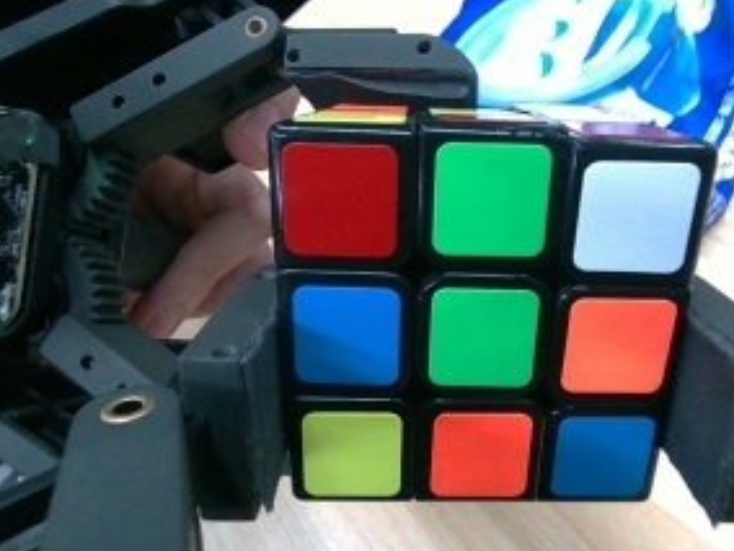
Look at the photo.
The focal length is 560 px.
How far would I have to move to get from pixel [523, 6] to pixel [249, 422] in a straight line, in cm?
23.4
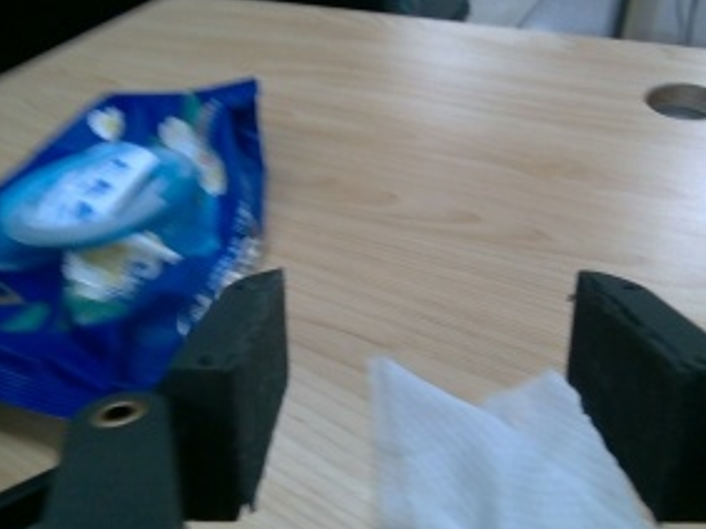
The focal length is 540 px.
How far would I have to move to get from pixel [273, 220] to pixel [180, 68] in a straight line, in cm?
24.7
